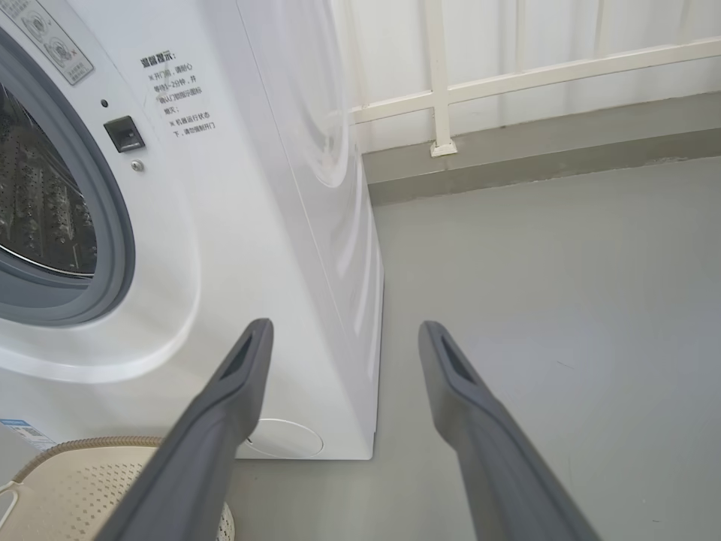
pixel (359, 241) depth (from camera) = 20.6 in.
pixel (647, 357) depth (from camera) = 20.4 in.
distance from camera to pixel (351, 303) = 17.2 in.
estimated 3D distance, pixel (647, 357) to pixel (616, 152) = 23.0 in.
